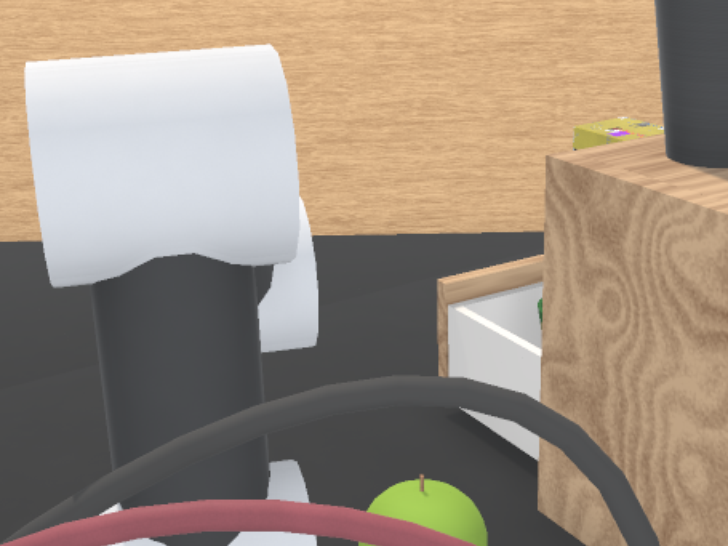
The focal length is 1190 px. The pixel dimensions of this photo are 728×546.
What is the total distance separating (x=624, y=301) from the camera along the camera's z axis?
2.297ft

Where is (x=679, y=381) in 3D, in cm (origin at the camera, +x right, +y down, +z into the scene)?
(17.7, 6.1, 67.2)

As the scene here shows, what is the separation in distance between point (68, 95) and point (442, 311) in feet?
1.710

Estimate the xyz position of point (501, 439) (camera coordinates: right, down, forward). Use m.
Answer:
(0.107, 0.129, 0.923)

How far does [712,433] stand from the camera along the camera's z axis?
0.656m

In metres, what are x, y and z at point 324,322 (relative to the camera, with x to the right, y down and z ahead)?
(-0.039, 0.048, 1.157)

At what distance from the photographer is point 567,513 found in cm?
79.5

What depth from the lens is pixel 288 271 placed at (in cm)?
64.8

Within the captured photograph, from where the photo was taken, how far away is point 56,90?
452 millimetres

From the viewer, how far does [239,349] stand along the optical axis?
497 millimetres

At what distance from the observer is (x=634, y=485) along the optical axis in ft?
2.381

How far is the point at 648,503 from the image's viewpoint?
0.717m

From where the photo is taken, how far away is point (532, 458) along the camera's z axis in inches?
35.16
